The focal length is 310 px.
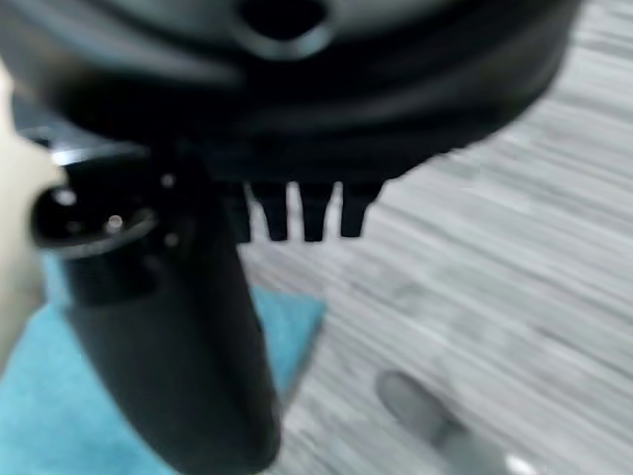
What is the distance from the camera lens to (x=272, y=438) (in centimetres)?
7.9

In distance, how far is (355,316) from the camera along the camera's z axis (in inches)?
22.95

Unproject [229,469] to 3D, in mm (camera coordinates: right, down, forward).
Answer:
(-21, 57, 75)

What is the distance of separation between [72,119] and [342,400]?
0.590 metres

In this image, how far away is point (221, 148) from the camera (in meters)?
0.062

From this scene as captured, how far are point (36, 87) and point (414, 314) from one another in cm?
57.5

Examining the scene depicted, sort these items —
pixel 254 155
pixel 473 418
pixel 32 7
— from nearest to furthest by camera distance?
pixel 32 7 → pixel 254 155 → pixel 473 418

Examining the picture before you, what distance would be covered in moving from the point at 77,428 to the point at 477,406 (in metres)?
0.533

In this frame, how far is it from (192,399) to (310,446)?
586mm

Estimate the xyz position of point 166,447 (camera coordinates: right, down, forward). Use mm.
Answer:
(-32, 45, 66)

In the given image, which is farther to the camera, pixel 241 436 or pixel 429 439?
pixel 429 439

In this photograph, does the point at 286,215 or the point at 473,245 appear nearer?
the point at 286,215

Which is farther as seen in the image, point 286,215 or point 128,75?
point 286,215

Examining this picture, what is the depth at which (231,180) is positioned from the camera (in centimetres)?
7.9

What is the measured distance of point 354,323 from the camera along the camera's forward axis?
58.0 centimetres

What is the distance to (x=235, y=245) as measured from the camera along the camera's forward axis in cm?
6.8

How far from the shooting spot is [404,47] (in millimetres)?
48

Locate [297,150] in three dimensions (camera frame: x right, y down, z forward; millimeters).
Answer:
(-4, -17, 63)

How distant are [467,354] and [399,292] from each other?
14.6cm

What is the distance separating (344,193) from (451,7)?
0.069 meters

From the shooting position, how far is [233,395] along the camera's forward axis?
65 mm

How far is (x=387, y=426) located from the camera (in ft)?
1.688

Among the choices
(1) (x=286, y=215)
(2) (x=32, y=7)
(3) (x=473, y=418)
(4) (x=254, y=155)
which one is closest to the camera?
(2) (x=32, y=7)
